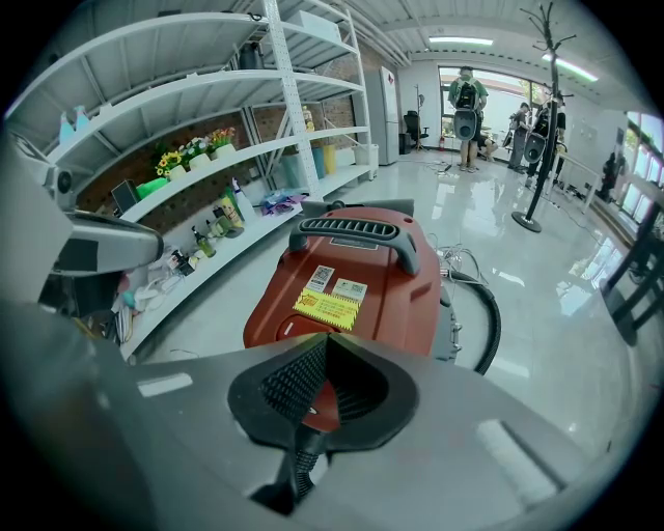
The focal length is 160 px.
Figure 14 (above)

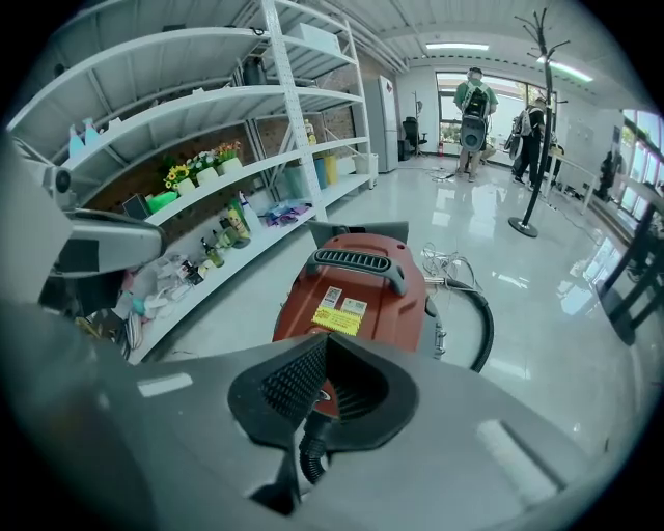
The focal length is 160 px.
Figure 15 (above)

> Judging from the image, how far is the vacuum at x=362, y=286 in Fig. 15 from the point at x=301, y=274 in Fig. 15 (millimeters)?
101 mm
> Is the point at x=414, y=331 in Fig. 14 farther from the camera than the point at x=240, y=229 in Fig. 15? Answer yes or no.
No
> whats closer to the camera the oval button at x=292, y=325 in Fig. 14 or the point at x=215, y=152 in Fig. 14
The oval button at x=292, y=325 in Fig. 14
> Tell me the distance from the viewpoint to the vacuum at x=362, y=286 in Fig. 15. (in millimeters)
208 mm
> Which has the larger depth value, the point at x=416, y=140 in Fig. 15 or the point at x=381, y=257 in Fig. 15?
The point at x=416, y=140 in Fig. 15
